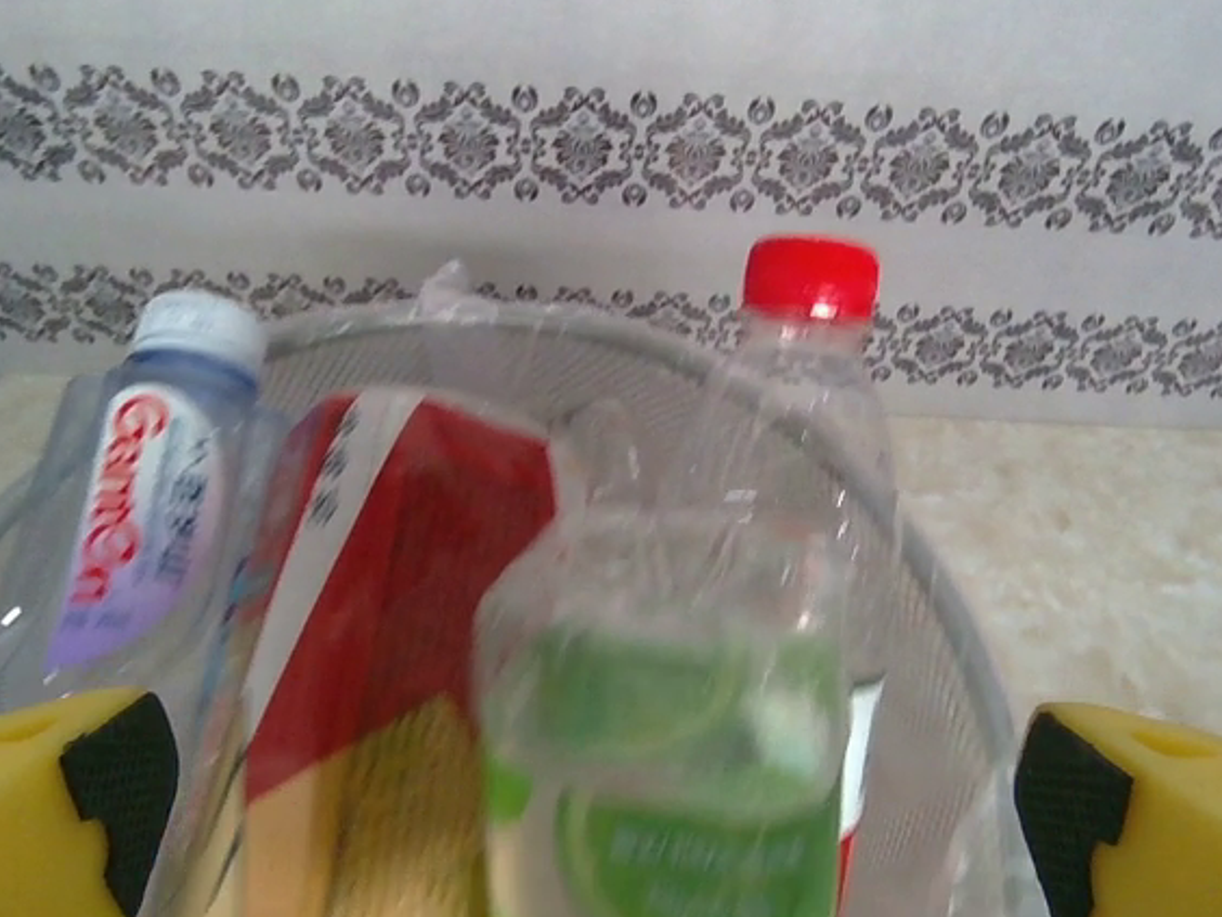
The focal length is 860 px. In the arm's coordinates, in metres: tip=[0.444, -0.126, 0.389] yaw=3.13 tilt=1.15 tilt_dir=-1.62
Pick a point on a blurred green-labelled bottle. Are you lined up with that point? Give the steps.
Blurred green-labelled bottle: pixel (668, 770)
Going straight down, the gripper lands at: (573, 830)
Offset right in the image ≈ 0.013 m
Offset up in the image ≈ 0.006 m
Image right, in the arm's axes = (cos(yaw), sin(yaw)) = (cos(3.13), sin(3.13)) = (-1.000, 0.012)
Image up, in the arm's axes = (-sin(yaw), cos(yaw)) = (-0.012, -1.000)
Move = offset right · image right + offset up · image up = 0.013 · (-1.000, 0.012) + 0.006 · (-0.012, -1.000) = (-0.013, -0.006) m
Target = tip + move = (0.444, -0.126) + (-0.013, -0.006) = (0.431, -0.132) m
Distance to move = √((-0.013)² + (-0.006)²) = 0.014 m
Lined up (within 0.02 m)? 0.014 < 0.02, so yes
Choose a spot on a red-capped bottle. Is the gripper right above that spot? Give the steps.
Red-capped bottle: pixel (813, 334)
Going straight down, the gripper lands at: (573, 830)
Offset right in the image ≈ 0.060 m
Offset up in the image ≈ 0.120 m
Image right, in the arm's axes = (cos(yaw), sin(yaw)) = (cos(3.13), sin(3.13)) = (-1.000, 0.012)
Image up, in the arm's axes = (-sin(yaw), cos(yaw)) = (-0.012, -1.000)
Move = offset right · image right + offset up · image up = 0.060 · (-1.000, 0.012) + 0.120 · (-0.012, -1.000) = (-0.061, -0.119) m
Target = tip + move = (0.444, -0.126) + (-0.061, -0.119) = (0.383, -0.245) m
Distance to move = √((-0.061)² + (-0.119)²) = 0.134 m
Lined up (within 0.02 m)? 0.134 ≥ 0.02, so no
